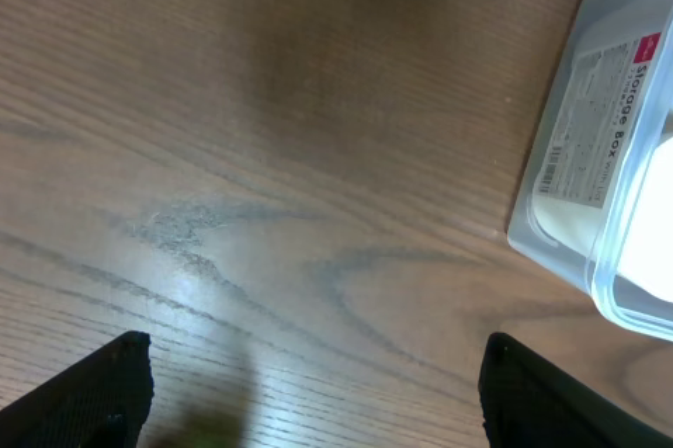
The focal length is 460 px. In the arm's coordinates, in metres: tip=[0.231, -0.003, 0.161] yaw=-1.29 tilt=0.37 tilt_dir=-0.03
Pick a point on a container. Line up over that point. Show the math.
Container: at (604, 129)
Going straight down, the gripper lands at: (277, 224)
Offset right in the picture ≈ 0.141 m
Offset up in the picture ≈ 0.054 m
Picture right, in the arm's axes = (cos(yaw), sin(yaw)) = (cos(-1.29), sin(-1.29)) = (0.277, -0.961)
Picture up, in the arm's axes = (-sin(yaw), cos(yaw)) = (0.961, 0.277)
Move = offset right × picture right + offset up × picture up = 0.141 × (0.277, -0.961) + 0.054 × (0.961, 0.277) = (0.091, -0.121) m
Target = tip + move = (0.231, -0.003) + (0.091, -0.121) = (0.322, -0.124) m
Distance to move = √(0.091² + (-0.121)²) = 0.151 m
Lined up before moving (within 0.02 m)? 0.151 ≥ 0.02, so no
